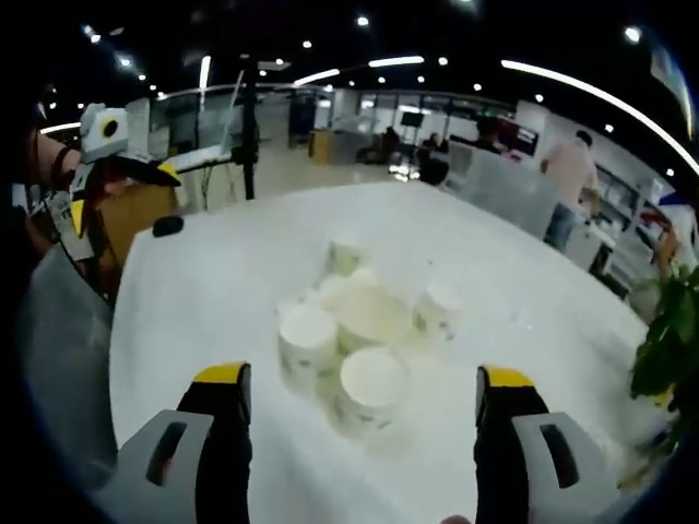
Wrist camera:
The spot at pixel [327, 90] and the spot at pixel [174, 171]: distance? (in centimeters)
Roughly 611.2 cm.
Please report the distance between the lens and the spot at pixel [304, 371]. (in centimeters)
Its depth is about 18.7 cm.
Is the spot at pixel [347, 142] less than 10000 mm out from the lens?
yes
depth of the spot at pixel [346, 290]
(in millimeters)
It's roughly 259 mm from the lens.
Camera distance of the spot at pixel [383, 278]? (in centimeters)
39.4 cm or so.
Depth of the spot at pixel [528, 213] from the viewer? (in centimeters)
Approximately 76.1 cm.
